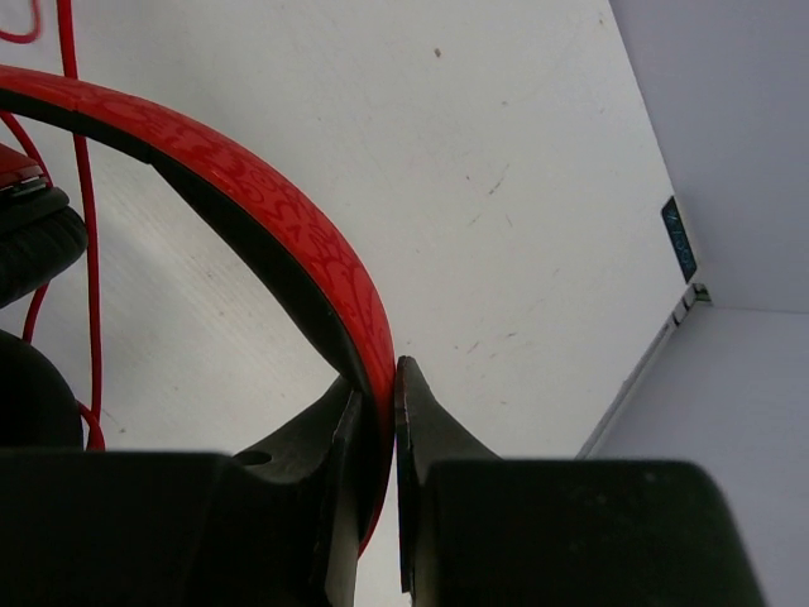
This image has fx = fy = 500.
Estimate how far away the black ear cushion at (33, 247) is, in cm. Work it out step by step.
Actual span ≈ 1.4 cm
Edge pixels: (23, 227), (49, 280)
Span in pixels = √((49 - 23)² + (280 - 227)²) = 59 px
Distance from the camera = focal length × actual span / span in pixels = 500 × 1.4 / 59 = 11.9 cm
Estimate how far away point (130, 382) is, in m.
0.28
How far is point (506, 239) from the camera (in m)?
0.42
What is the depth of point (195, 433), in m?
0.30
